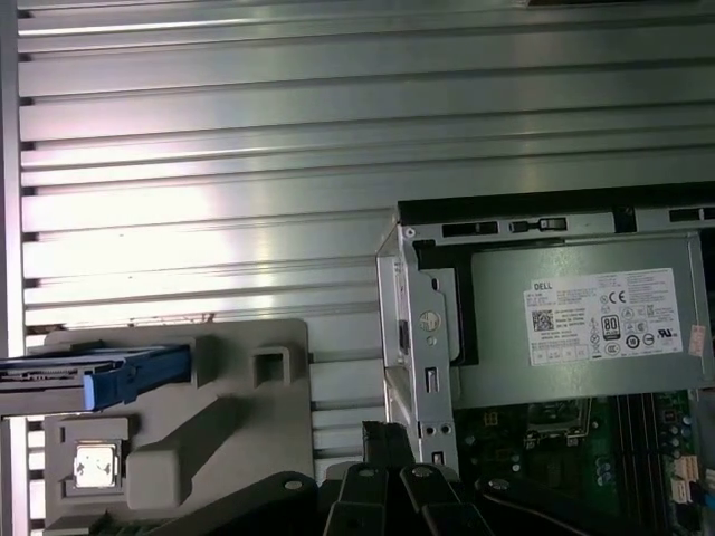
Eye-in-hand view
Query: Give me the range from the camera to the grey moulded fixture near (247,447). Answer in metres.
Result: 0.361m
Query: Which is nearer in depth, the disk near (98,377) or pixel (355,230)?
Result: the disk near (98,377)
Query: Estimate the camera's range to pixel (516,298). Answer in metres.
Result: 0.218m
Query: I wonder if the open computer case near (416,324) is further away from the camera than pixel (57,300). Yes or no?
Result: no
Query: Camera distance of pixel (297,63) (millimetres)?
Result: 388mm
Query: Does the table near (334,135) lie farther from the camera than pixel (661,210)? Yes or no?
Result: yes
